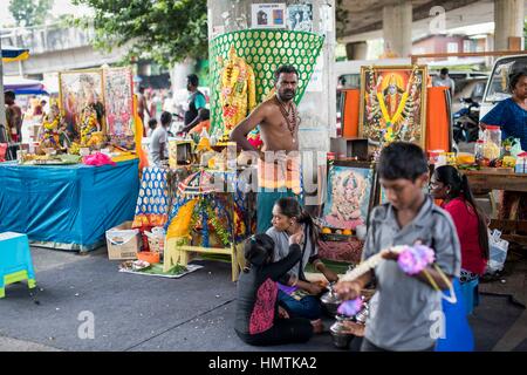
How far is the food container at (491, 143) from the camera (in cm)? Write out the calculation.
Edges: (490, 125), (491, 160)
True size ≈ 35.9 cm
Size in pixels = √((491 − 490)² + (160 − 125)²) = 35 px
Focal length ≈ 630 px
Distance = focal length × true size / size in pixels = 630 × 35.9 / 35 = 646.2 cm
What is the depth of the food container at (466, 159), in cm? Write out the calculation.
Edges: (455, 158), (475, 158)
True size ≈ 20.0 cm
Size in pixels = 475 − 455 = 20 px
Distance = focal length × true size / size in pixels = 630 × 20.0 / 20 = 630.0 cm
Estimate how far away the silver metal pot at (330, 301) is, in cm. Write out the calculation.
Edges: (331, 283), (334, 316)
True size ≈ 26.0 cm
Size in pixels = √((334 − 331)² + (316 − 283)²) = 33 px
Distance = focal length × true size / size in pixels = 630 × 26.0 / 33 = 496.4 cm
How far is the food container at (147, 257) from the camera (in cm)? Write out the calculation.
Edges: (136, 256), (160, 258)
True size ≈ 25.3 cm
Size in pixels = √((160 − 136)² + (258 − 256)²) = 24 px
Distance = focal length × true size / size in pixels = 630 × 25.3 / 24 = 664.1 cm
